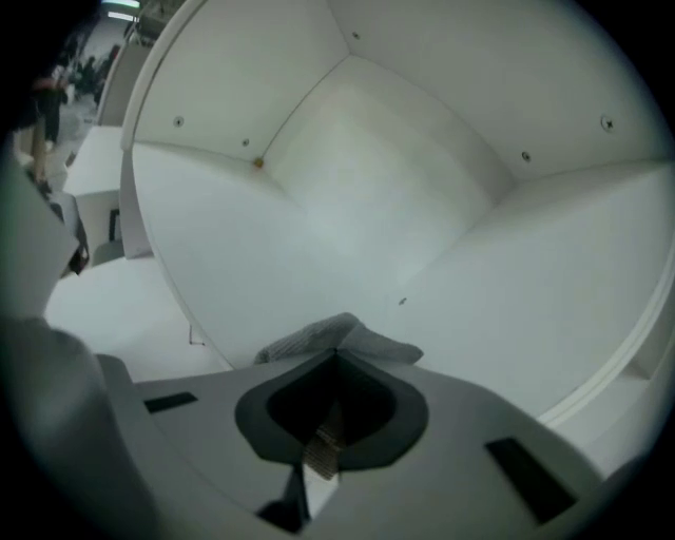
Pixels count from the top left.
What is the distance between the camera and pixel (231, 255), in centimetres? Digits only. 12.8
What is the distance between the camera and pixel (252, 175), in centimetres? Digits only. 24.3
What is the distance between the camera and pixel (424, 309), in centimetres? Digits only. 17.2
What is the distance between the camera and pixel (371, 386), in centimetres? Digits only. 6.9
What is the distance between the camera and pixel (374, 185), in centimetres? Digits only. 23.4
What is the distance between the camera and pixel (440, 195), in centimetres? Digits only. 20.3
